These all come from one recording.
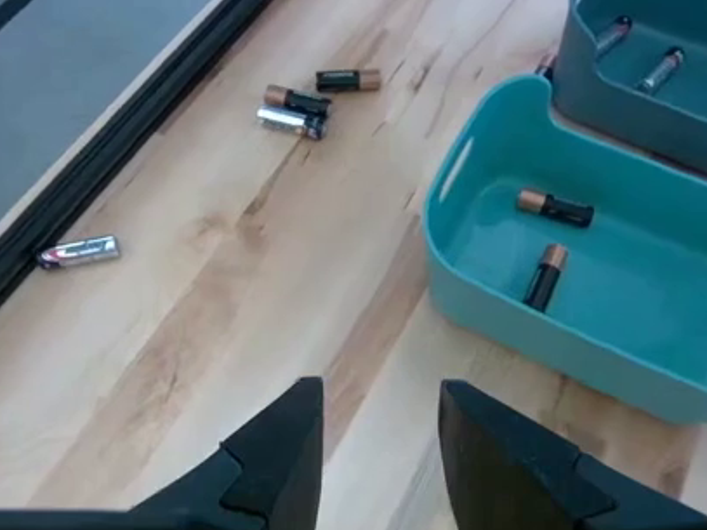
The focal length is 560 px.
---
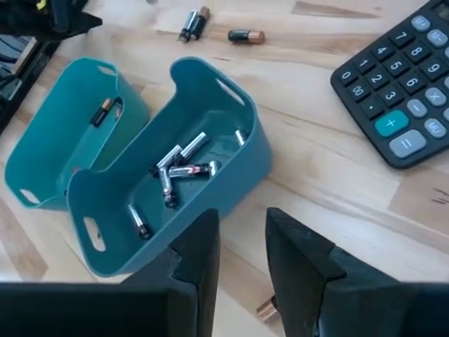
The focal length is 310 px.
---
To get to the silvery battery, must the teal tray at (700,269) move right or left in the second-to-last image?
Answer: Left
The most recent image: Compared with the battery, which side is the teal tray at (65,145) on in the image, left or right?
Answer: Left
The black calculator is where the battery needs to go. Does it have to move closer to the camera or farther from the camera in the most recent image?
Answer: Closer
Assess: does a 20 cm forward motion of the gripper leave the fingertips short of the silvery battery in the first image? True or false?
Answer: True
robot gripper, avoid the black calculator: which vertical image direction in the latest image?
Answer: Down
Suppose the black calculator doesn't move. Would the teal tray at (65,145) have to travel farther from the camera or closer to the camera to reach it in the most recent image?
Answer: Closer
